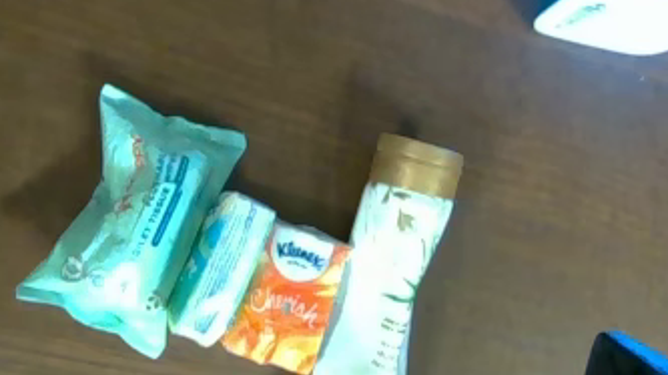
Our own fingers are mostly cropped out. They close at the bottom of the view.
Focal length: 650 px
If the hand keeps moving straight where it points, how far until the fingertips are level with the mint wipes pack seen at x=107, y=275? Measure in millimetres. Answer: 187 mm.
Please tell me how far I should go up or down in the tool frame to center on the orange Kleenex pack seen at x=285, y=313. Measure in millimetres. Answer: Down 162 mm.
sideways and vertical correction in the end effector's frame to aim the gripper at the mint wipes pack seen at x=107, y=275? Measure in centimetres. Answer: Left 7.8 cm, then down 12.7 cm.
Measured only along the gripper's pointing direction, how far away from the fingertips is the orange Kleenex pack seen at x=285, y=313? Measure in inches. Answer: 7.9 in.
